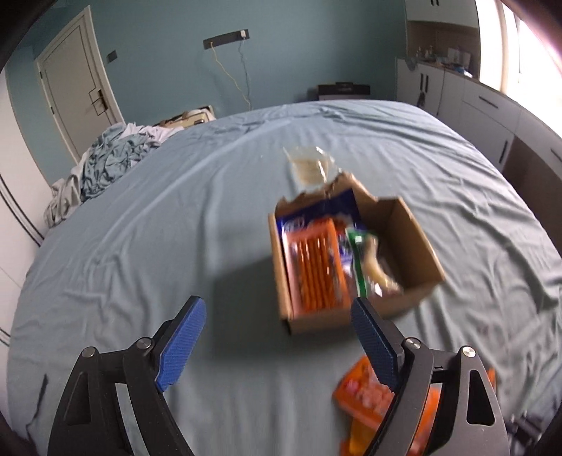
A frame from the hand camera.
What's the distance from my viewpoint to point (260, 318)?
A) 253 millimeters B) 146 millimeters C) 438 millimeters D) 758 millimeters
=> A)
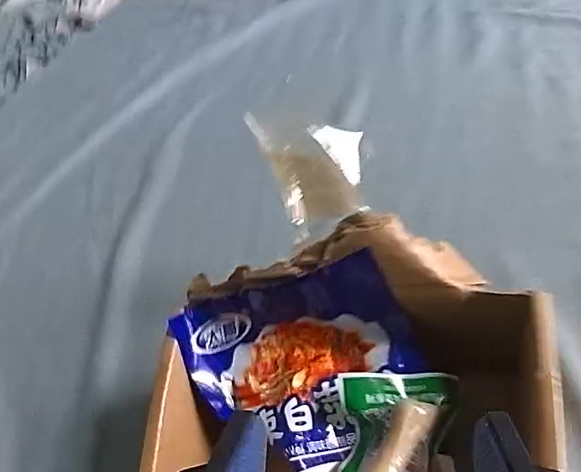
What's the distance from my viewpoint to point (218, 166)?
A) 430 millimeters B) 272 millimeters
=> A)
